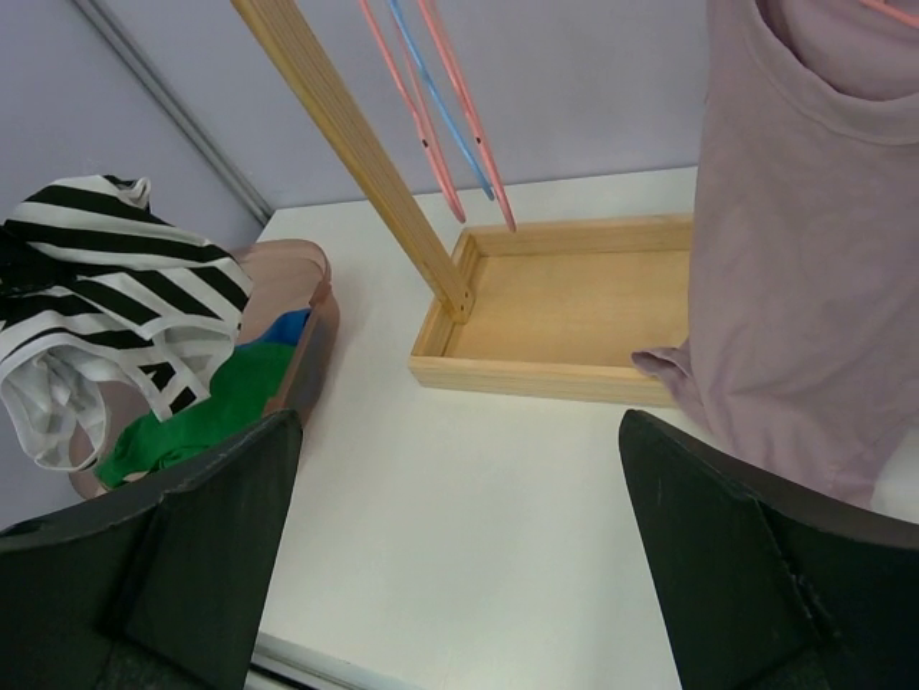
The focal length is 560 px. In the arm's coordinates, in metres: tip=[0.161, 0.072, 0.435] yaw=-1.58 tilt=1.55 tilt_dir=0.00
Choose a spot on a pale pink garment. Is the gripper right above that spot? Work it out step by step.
Pale pink garment: at (796, 365)
Spot straight below the gripper: (653, 676)
Offset right in the image ≈ 0.161 m
Offset up in the image ≈ 0.180 m
Image right, in the arm's axes = (cos(yaw), sin(yaw)) = (cos(-1.58), sin(-1.58)) = (-0.009, -1.000)
Image up, in the arm's axes = (-sin(yaw), cos(yaw)) = (1.000, -0.009)
Move = offset right × image right + offset up × image up = 0.161 × (-0.009, -1.000) + 0.180 × (1.000, -0.009) = (0.179, -0.163) m
Goal = tip + move = (0.161, 0.072) + (0.179, -0.163) = (0.340, -0.091) m
Distance to move = √(0.179² + (-0.163)²) = 0.242 m
Lined up (within 0.02 m)? 0.242 ≥ 0.02, so no
